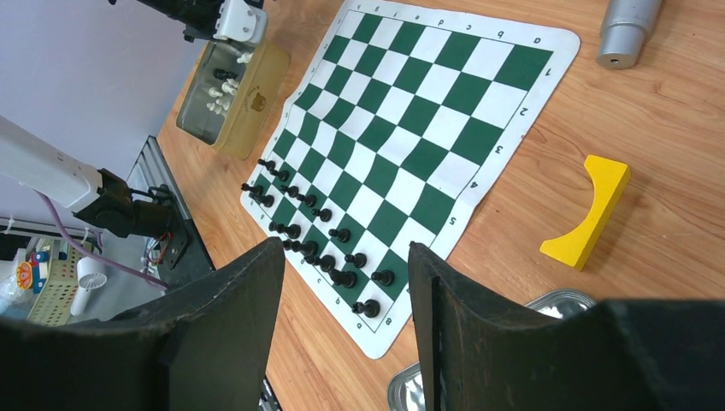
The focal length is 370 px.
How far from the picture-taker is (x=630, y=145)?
25.6cm

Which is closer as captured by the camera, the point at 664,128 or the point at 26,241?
the point at 664,128

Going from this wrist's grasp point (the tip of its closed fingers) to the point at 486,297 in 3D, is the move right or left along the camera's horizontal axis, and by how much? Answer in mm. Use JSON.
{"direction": "right", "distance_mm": 36}

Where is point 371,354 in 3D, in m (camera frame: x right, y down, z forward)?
(0.012, 0.143, 0.347)

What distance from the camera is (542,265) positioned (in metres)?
0.274

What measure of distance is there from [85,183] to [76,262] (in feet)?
1.583

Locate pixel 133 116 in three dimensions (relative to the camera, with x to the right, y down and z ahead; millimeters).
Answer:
(-509, -198, 824)

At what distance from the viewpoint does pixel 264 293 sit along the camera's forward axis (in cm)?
11.7

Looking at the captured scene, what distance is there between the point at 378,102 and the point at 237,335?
36.5cm

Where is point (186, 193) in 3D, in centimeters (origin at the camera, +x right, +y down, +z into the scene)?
(-31.9, -1.8, 67.9)

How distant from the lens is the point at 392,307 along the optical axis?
1.129ft

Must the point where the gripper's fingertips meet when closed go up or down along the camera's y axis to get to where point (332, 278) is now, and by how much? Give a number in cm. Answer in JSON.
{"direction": "down", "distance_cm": 5.6}

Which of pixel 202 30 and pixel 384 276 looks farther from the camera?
pixel 202 30

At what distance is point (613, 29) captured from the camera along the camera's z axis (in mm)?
257

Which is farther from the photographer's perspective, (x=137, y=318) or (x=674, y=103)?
(x=674, y=103)

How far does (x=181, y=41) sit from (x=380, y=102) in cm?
59.5

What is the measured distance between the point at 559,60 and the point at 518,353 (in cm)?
32.3

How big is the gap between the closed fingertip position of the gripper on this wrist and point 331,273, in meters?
0.222

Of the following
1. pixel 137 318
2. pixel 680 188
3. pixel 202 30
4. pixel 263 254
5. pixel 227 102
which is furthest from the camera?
pixel 227 102

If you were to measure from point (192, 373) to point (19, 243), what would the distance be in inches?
46.28

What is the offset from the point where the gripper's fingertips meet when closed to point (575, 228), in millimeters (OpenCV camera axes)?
(164, 0, 116)

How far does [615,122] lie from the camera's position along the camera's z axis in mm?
265

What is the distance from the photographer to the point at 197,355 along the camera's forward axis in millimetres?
70

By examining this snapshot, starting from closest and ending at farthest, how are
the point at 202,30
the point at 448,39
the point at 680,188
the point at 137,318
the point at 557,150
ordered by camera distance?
the point at 137,318 < the point at 680,188 < the point at 557,150 < the point at 448,39 < the point at 202,30

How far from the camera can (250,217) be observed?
0.527 m

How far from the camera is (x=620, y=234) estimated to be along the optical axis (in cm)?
24.7

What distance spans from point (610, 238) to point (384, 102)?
0.847 feet
